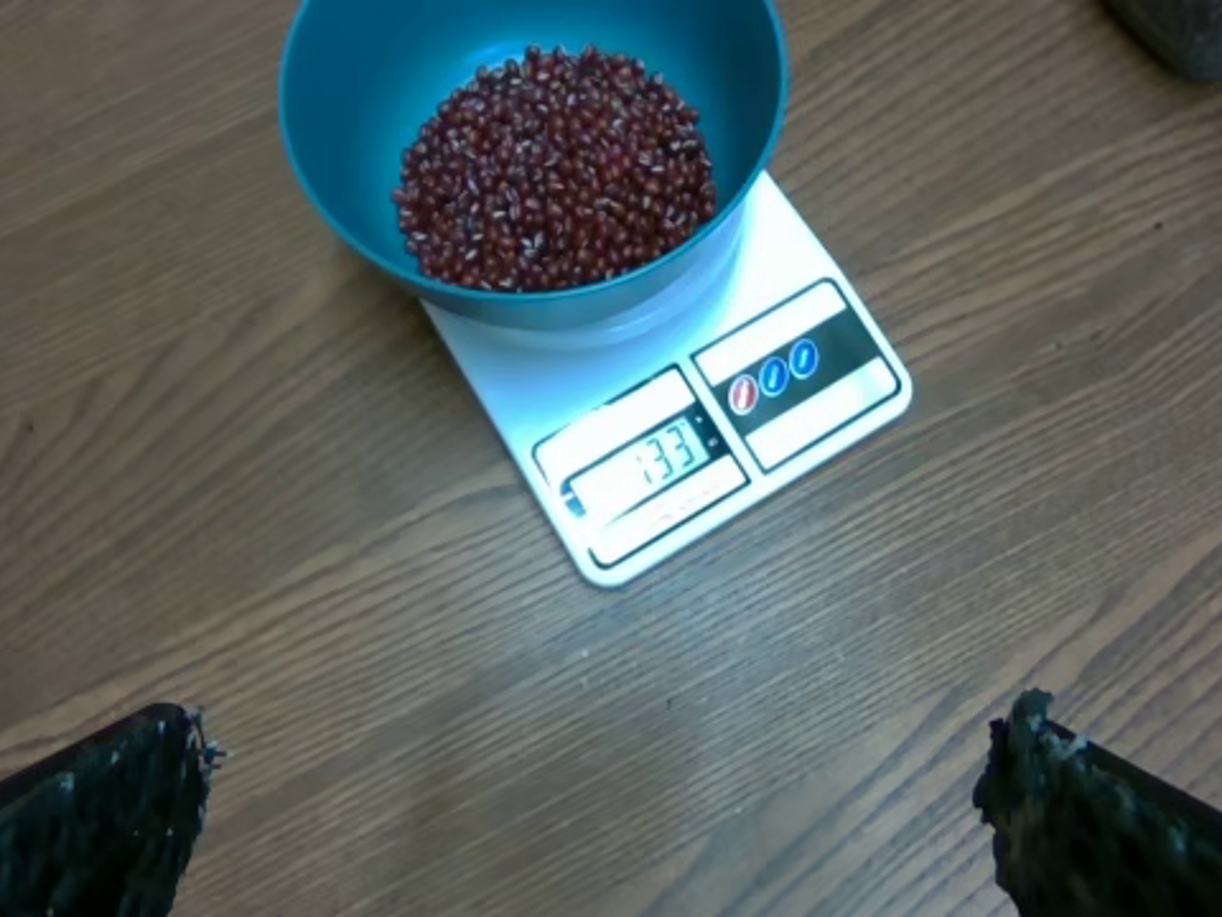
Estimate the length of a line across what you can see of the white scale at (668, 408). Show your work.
Real size ≈ 15.2 cm
Opposite edges: (512, 454), (833, 261)
Apparent size = √((833 - 512)² + (454 - 261)²) = 375 px
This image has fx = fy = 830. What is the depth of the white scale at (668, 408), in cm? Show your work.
Depth = focal length · real size / apparent size = 830 · 15.2 / 375 = 33.6 cm
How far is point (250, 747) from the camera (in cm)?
31.5
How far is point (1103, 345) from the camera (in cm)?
34.8
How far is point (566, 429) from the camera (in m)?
0.323
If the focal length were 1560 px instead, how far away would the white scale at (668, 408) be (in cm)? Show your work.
Depth = focal length · real size / apparent size = 1560 · 15.2 / 375 = 63.2 cm
